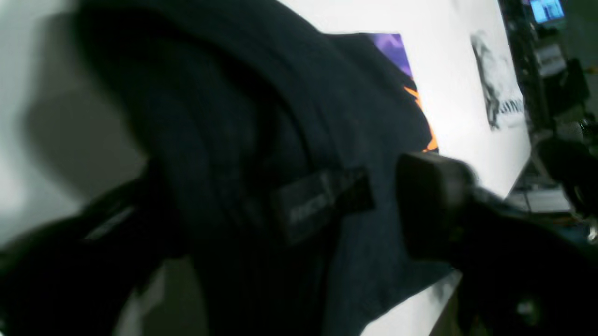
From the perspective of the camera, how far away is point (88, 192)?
0.082 metres

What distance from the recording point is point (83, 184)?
3.23 inches

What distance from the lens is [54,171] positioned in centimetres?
7.8

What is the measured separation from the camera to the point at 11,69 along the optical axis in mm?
72

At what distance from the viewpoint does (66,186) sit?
0.079 meters

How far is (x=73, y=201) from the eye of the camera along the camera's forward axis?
0.080 metres

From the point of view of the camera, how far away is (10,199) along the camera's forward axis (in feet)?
0.230
